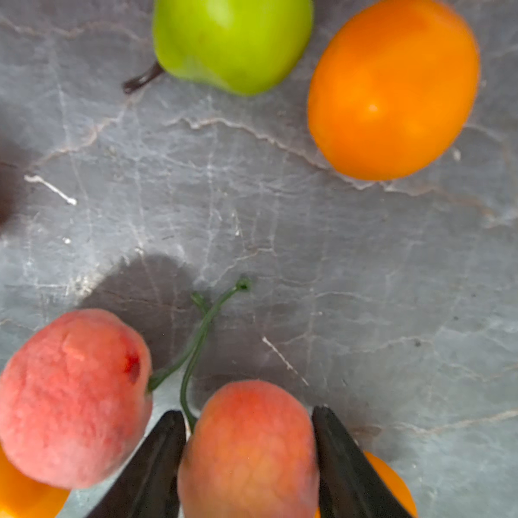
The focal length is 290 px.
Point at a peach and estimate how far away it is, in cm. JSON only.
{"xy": [248, 472], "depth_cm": 6.8}
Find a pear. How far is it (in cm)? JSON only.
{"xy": [231, 45], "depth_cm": 5.2}
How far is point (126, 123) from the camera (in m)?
0.079
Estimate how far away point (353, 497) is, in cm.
6.0
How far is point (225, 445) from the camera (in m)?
0.072
